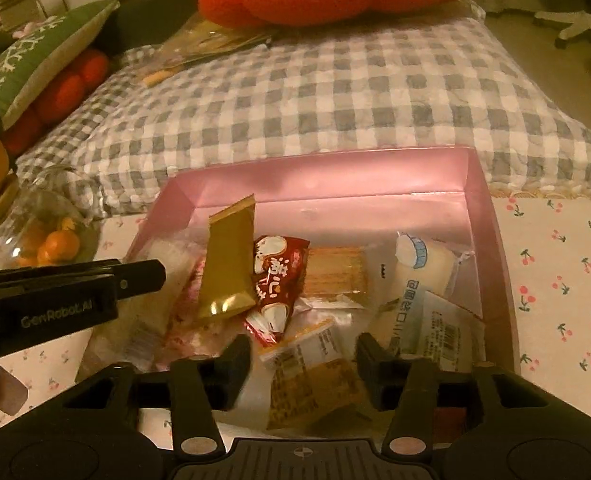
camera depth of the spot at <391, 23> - 347 mm
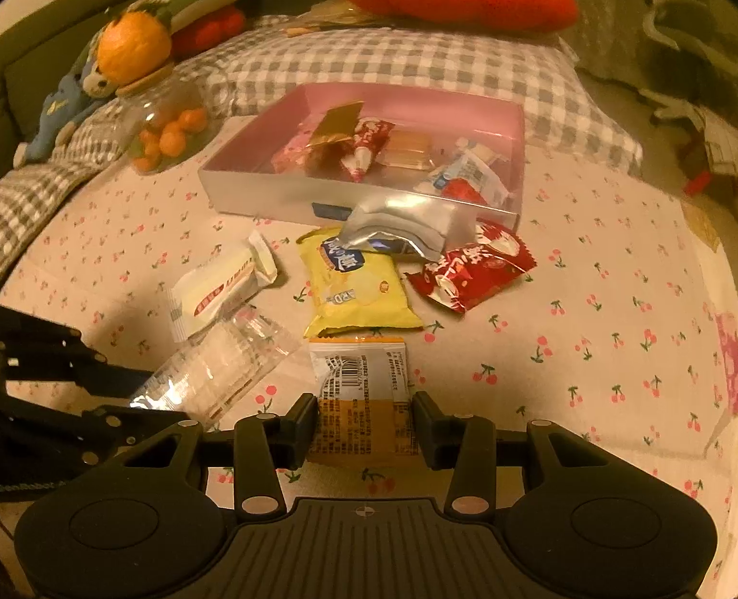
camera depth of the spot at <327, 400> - 133 mm
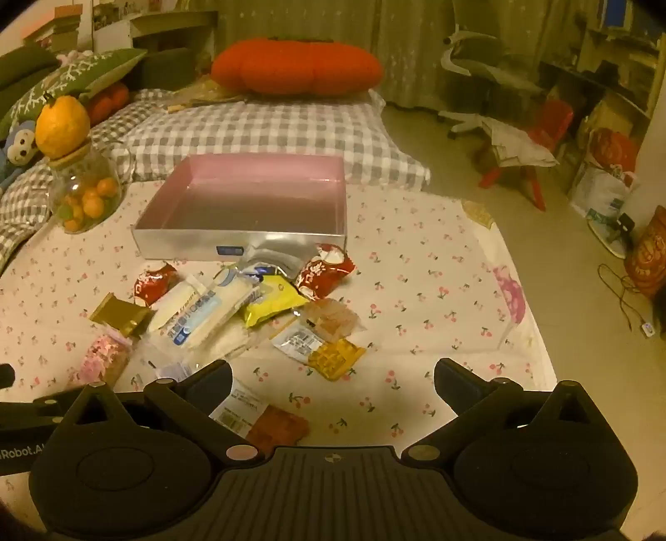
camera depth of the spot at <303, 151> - 451 mm
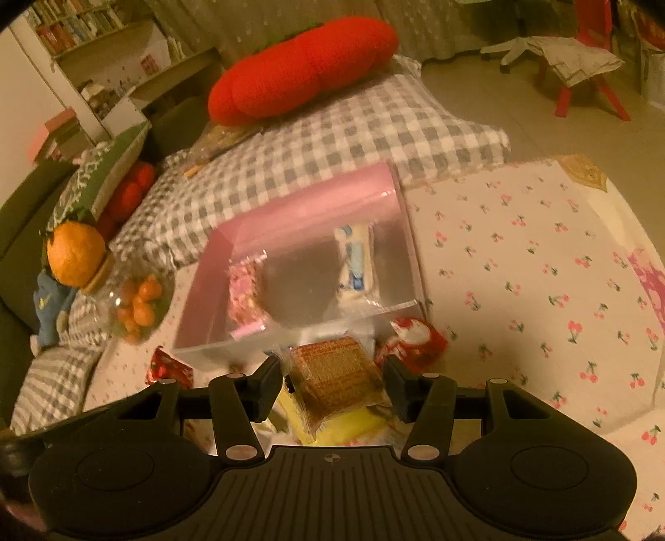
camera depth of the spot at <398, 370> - 109 mm
